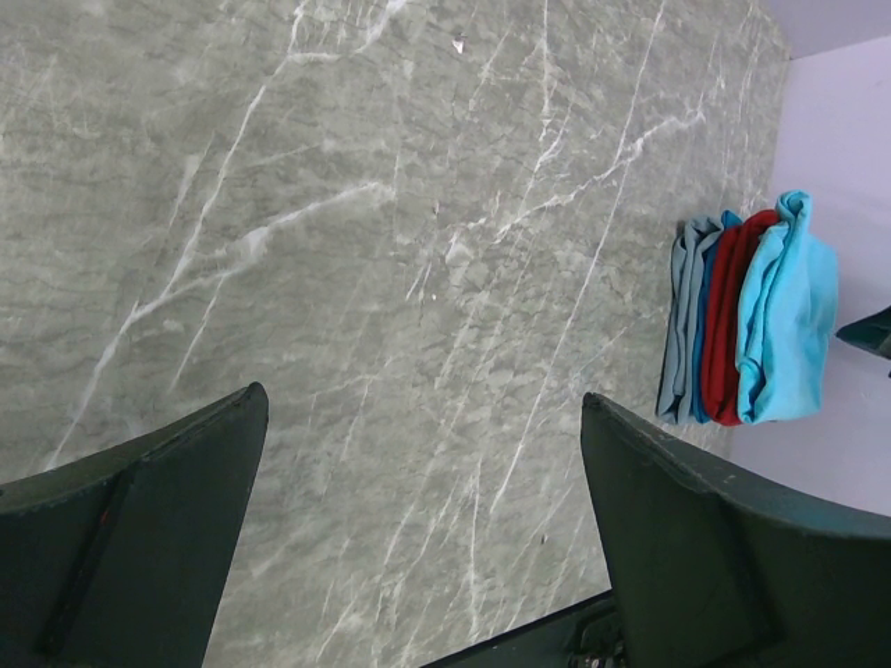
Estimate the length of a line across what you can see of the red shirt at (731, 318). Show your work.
Actual size ≈ 19.9 cm
Edges: (712, 418), (751, 217)
Apparent size = √((751 - 712)² + (418 - 217)²) = 205 px
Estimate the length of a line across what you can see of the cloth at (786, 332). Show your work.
Actual size ≈ 21.8 cm
Edges: (781, 419), (795, 191)
Apparent size = √((795 - 781)² + (419 - 191)²) = 228 px
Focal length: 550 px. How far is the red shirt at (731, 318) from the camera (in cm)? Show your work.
Depth = focal length · actual size / apparent size = 550 · 19.9 / 205 = 53.4 cm
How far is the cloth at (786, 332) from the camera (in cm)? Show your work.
Depth = focal length · actual size / apparent size = 550 · 21.8 / 228 = 52.6 cm
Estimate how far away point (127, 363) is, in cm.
23.4
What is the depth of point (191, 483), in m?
0.106
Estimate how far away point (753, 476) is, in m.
0.088
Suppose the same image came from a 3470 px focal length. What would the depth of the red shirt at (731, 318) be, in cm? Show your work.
Depth = focal length · actual size / apparent size = 3470 · 19.9 / 205 = 336.8 cm
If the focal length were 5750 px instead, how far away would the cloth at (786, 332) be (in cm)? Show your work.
Depth = focal length · actual size / apparent size = 5750 · 21.8 / 228 = 549.8 cm
